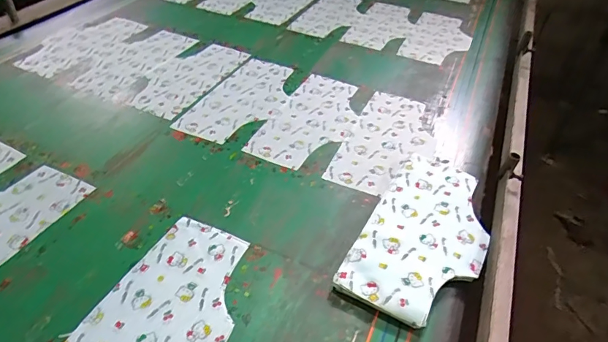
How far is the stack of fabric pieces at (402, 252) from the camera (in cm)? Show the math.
Opposite edges: (468, 173), (384, 313)
Physical size ≈ 25.2 cm
Size in the image = √((468 - 384)² + (313 - 173)²) = 163 px
Focal length ≈ 420 px
Depth = focal length × physical size / size in the image = 420 × 25.2 / 163 = 64.9 cm
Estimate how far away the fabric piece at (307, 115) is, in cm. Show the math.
Opposite edges: (349, 84), (273, 163)
Physical size ≈ 22.9 cm
Size in the image = √((349 - 273)² + (163 - 84)²) = 110 px
Depth = focal length × physical size / size in the image = 420 × 22.9 / 110 = 87.4 cm
